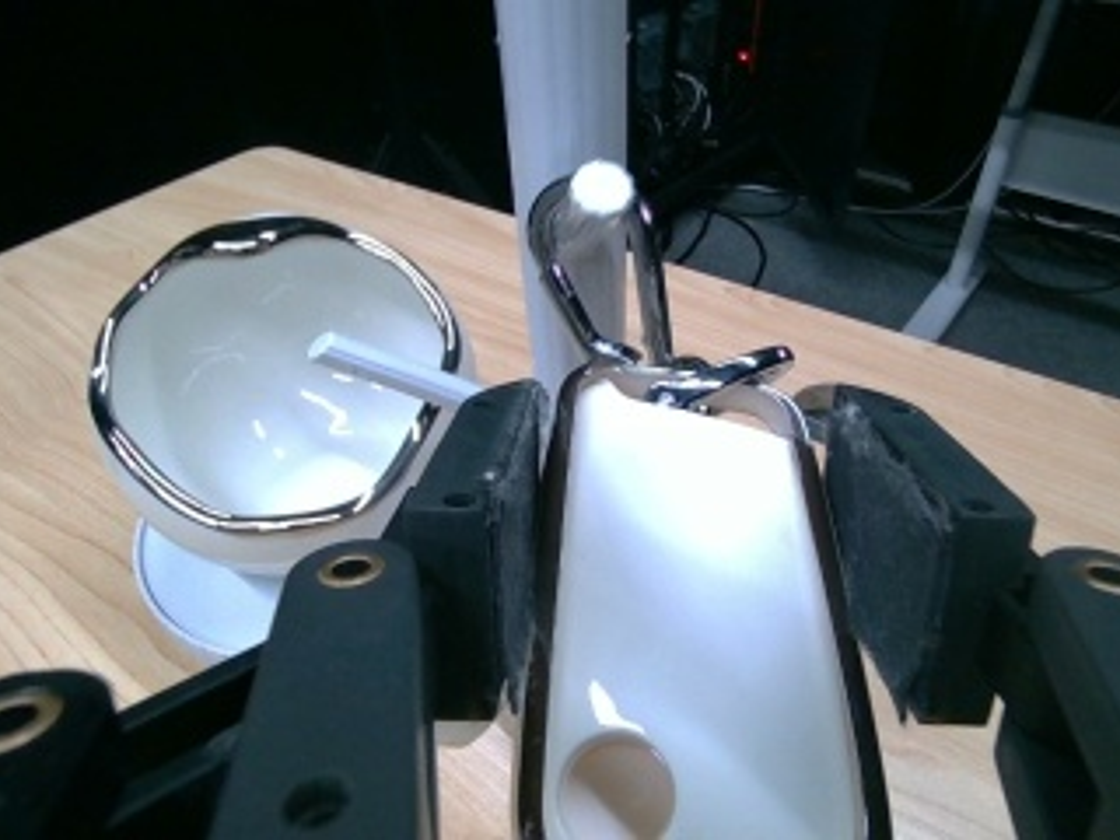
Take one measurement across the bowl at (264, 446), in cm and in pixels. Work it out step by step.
Actual size ~ 12.5 cm
Opposite edges: (178, 542), (356, 233)
Apparent size = sqrt((356 - 178)**2 + (542 - 233)**2) = 357 px
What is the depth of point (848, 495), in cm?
9.4
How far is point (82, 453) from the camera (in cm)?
37.2
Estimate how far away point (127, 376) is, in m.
0.266
